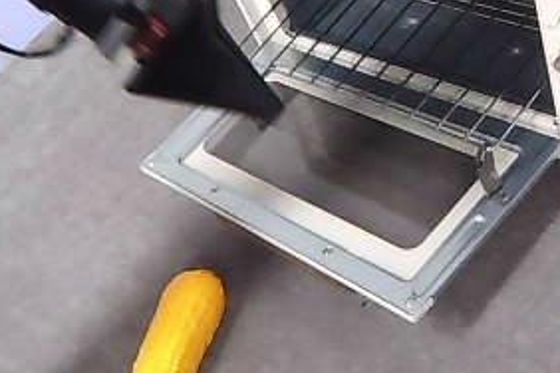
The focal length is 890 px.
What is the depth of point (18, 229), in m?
0.828
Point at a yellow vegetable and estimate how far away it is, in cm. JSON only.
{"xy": [189, 308], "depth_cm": 64.6}
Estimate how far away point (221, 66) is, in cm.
49.7
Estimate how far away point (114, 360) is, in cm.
69.7
